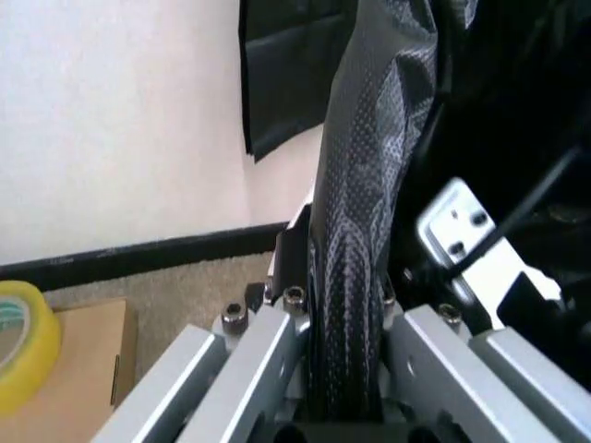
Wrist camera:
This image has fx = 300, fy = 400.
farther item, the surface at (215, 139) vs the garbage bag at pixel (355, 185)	the surface at (215, 139)
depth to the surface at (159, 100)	37.7 centimetres
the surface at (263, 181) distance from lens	49.5 centimetres
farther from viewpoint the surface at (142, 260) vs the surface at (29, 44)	the surface at (142, 260)
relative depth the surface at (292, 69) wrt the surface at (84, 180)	-5.5 centimetres
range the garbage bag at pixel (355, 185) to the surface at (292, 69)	29.6 centimetres
